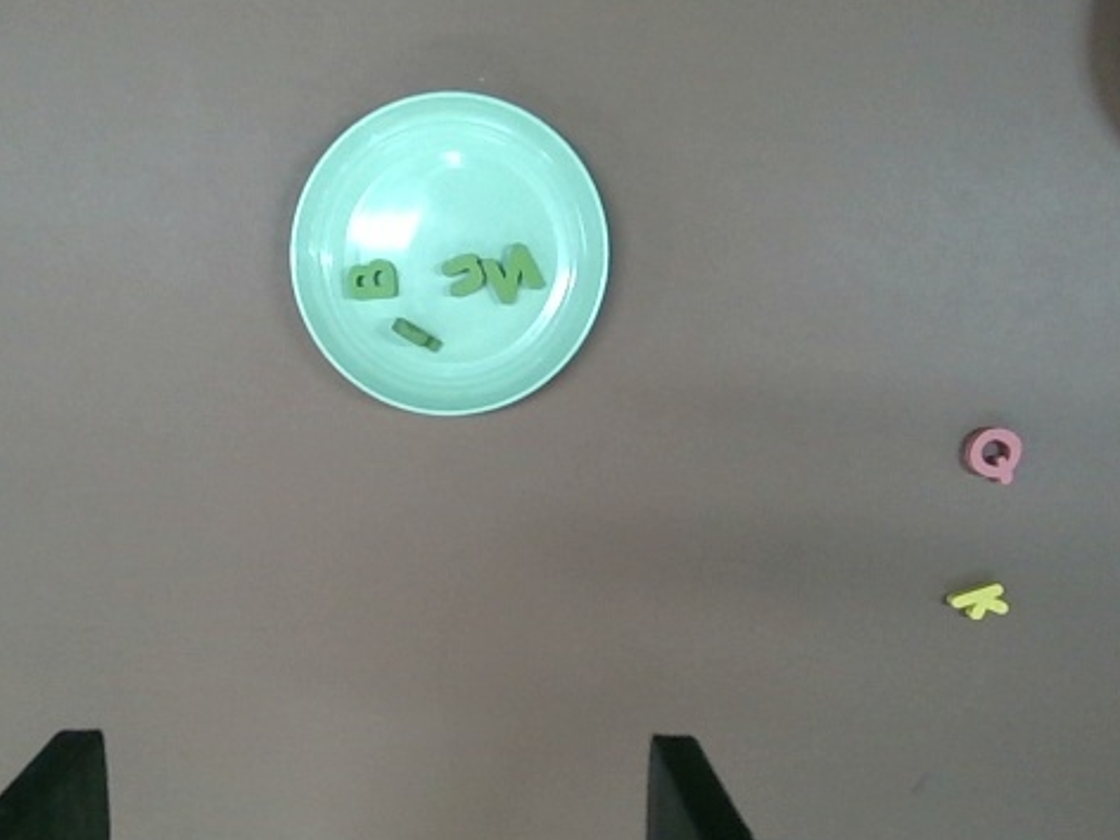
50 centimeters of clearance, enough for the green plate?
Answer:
yes
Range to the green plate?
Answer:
59.4 centimeters
